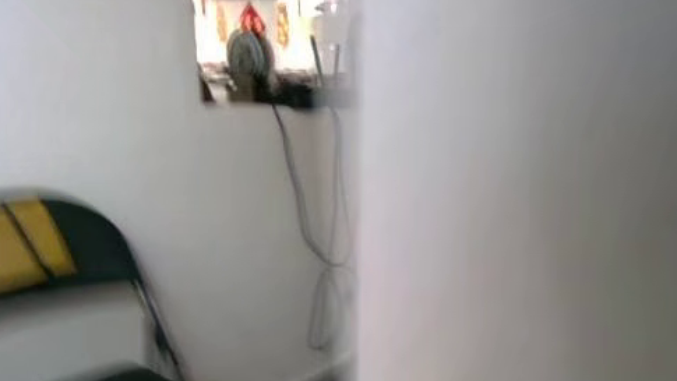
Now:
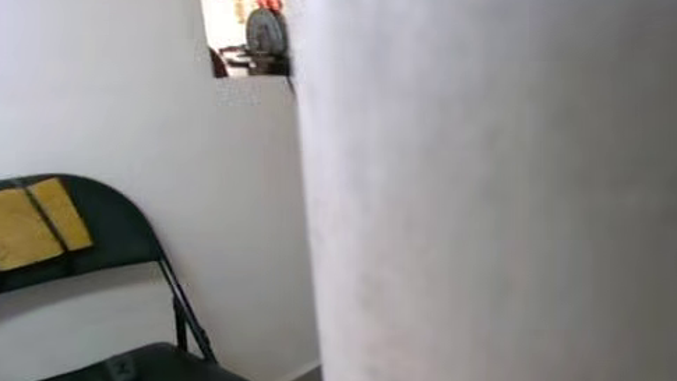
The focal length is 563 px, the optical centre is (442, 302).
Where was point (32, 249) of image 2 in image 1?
[12, 270]
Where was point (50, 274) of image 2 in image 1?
[27, 293]
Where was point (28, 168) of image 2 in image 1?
[7, 185]
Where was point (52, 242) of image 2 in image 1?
[31, 263]
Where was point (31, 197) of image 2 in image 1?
[9, 215]
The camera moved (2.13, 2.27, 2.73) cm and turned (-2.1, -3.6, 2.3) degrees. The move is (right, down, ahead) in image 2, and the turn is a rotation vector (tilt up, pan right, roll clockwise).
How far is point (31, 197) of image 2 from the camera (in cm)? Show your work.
In image 1: (9, 215)
Lens distortion: small
With the camera's turn undone = (9, 215) rotated by (2.1, 3.6, -2.3) degrees = (57, 214)
Disparity in x = 57 − 31 = 26 px
Pixels from centre = 57 − 442 = -385 px
Depth = (focal length × move right − pixels from centre × move ahead) / disparity = (563 × 2.13 − (-385) × 2.73) / 26 = (1199.19 − (-1051.05)) / 26 = 2250.24 / 26 = 86.5 cm
